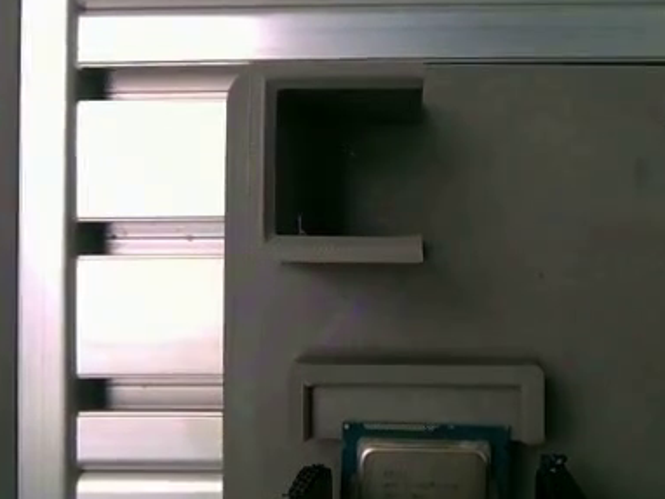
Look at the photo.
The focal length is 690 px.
Looking through the camera, the grey holder block near column 622, row 315 is about 16.2 centimetres away.
Looking through the camera, the spot at column 465, row 134 is about 16.5 centimetres away.
Of the spot at column 484, row 437 and the spot at column 28, row 40, the shallower in depth is the spot at column 484, row 437.
The camera's distance to the spot at column 56, row 339 comes out to 18.4 centimetres.
The z-distance from the camera to the spot at column 530, row 242 is 16.4 centimetres.
Taking depth into account, the spot at column 484, row 437 and the grey holder block near column 622, row 315 are 4.5 centimetres apart.
